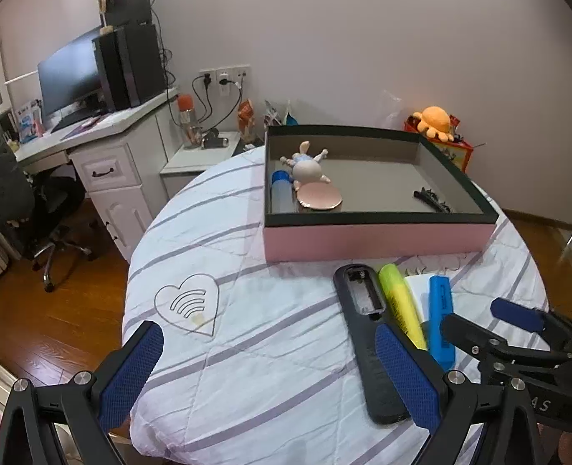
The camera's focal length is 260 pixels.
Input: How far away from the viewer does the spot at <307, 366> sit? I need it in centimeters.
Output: 17.8 cm.
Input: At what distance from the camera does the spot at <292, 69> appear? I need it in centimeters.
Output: It's about 103.0 cm away.
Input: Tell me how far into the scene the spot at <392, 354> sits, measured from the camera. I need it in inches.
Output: I'd say 3.6 in.
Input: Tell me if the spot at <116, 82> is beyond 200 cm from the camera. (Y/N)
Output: N.
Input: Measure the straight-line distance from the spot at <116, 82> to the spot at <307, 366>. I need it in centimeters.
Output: It comes to 112.4 cm.
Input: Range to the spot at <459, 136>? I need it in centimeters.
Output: I'd estimate 103.4 cm.
